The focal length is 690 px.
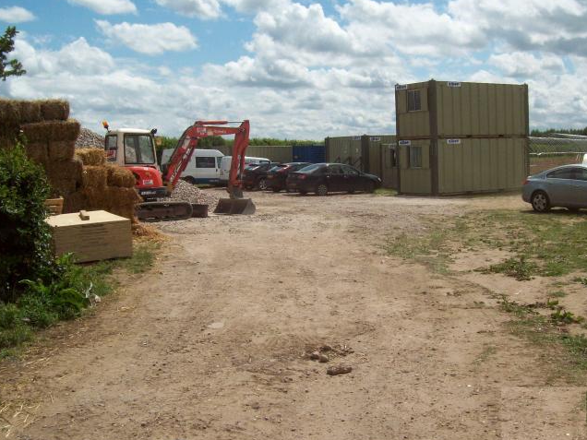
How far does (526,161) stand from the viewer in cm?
3135

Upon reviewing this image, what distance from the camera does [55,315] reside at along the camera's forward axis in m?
8.29

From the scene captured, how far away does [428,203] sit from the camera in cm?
2486

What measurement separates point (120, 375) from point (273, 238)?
29.3 ft

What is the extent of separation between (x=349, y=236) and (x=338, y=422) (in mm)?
10367

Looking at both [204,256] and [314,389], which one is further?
[204,256]

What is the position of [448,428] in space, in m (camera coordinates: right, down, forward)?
(1.10, 1.49, 4.96)

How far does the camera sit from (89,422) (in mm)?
5275

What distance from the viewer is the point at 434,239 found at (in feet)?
48.7

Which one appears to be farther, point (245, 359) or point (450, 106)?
point (450, 106)

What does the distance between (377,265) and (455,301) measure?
2901mm

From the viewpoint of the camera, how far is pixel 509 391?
560cm

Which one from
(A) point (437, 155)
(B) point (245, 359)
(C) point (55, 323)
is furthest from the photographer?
(A) point (437, 155)

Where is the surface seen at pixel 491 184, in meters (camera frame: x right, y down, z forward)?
(8.71, -1.54, 30.34)

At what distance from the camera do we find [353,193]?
31.9 metres

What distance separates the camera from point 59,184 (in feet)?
49.0

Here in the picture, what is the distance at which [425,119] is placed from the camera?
2886cm

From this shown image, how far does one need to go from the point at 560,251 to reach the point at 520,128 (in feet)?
65.8

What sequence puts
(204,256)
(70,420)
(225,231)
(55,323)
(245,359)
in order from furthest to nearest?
1. (225,231)
2. (204,256)
3. (55,323)
4. (245,359)
5. (70,420)

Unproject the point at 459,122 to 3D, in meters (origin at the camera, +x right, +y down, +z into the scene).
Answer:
(7.01, -4.14, 29.16)

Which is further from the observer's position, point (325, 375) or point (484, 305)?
point (484, 305)

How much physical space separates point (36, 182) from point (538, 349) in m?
6.73

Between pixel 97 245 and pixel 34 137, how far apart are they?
3949mm
